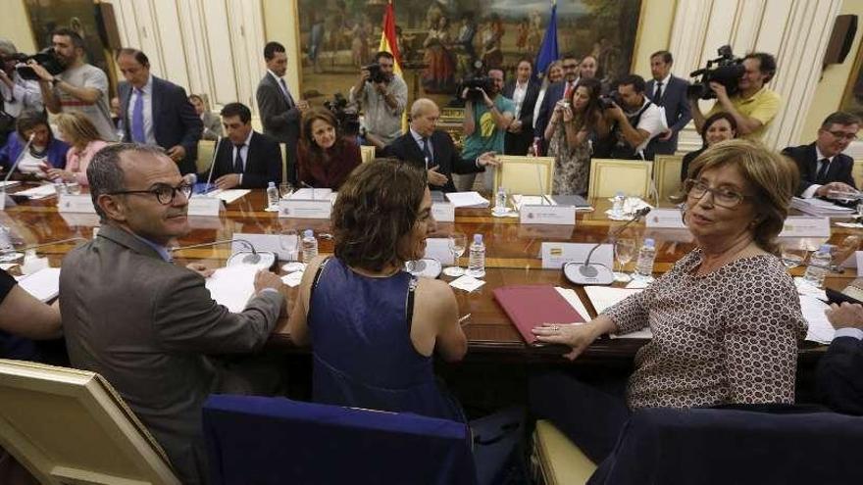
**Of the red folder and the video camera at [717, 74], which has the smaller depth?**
the red folder

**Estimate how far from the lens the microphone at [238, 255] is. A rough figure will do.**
2.0 meters

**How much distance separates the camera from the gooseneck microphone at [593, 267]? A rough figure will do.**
1.9 meters

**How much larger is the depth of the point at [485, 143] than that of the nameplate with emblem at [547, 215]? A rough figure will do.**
1.6 meters

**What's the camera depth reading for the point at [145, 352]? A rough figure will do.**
1.4 meters

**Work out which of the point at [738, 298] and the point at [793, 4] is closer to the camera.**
the point at [738, 298]

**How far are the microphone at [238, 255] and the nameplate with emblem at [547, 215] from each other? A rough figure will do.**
1.3 meters

